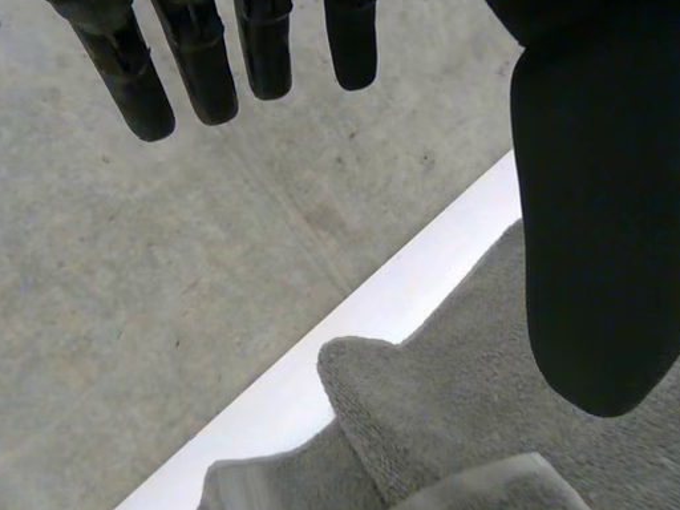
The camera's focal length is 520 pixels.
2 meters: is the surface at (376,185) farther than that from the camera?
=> nope
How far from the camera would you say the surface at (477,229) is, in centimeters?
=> roughly 62.6 centimeters
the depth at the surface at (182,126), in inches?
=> roughly 25.0 inches
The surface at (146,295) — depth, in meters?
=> roughly 0.624 meters
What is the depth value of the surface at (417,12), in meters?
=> roughly 0.751 meters
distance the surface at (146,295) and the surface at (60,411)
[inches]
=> roughly 6.1 inches
